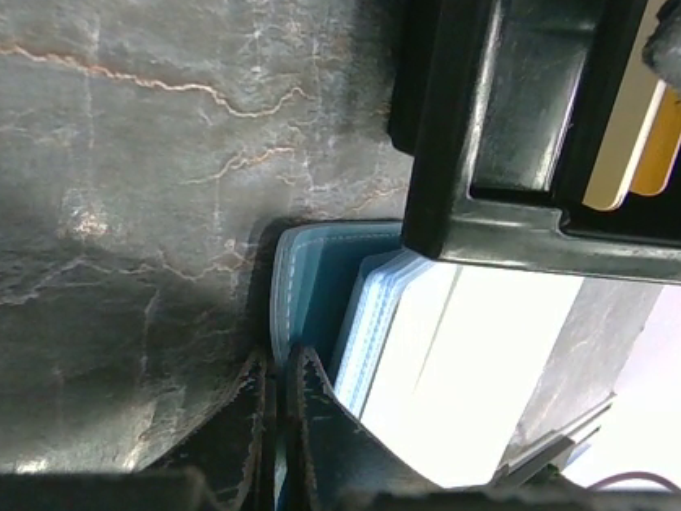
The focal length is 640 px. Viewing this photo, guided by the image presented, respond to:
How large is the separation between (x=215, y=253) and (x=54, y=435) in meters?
0.04

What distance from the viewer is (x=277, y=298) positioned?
0.14 m

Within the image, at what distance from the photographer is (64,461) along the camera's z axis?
0.369 feet

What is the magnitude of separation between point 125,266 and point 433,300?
0.288 feet

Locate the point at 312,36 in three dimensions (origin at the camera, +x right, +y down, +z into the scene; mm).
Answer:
(-5, -41, 122)

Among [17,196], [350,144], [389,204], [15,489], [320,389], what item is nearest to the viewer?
[15,489]

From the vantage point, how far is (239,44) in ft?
0.36

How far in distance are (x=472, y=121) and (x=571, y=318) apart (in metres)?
0.32

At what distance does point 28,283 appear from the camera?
0.306 ft

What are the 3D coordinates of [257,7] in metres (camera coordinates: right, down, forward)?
(-0.014, -0.042, 0.109)

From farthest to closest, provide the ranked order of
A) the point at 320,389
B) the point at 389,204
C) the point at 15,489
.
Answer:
the point at 389,204 → the point at 320,389 → the point at 15,489

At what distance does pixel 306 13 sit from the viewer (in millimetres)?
119

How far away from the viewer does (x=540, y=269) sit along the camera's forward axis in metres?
0.13

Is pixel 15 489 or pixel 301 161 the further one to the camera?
pixel 301 161

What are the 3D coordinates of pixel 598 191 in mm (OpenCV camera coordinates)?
(47, -12, 121)

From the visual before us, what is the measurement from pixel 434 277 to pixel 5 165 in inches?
4.25

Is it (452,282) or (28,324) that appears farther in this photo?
(452,282)

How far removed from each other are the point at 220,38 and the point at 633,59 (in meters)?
0.07

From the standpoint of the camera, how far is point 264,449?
8.9 cm

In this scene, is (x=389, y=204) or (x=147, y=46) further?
(x=389, y=204)

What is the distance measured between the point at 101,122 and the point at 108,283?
0.03 m

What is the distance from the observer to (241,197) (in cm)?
12.4

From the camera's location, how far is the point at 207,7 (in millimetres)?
100
